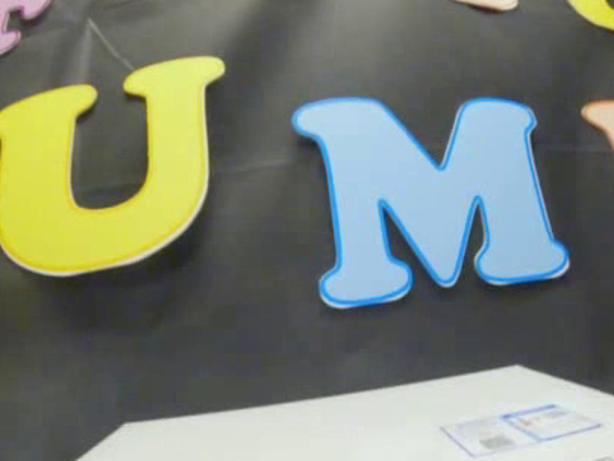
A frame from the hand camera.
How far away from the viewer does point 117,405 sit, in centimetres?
I'd say 50cm.

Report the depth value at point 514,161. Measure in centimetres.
It's roughly 66cm from the lens.

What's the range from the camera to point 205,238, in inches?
I'd estimate 23in.

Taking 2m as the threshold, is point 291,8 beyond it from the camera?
no

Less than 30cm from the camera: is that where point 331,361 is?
no

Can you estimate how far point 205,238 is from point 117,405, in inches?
That's roughly 10in.

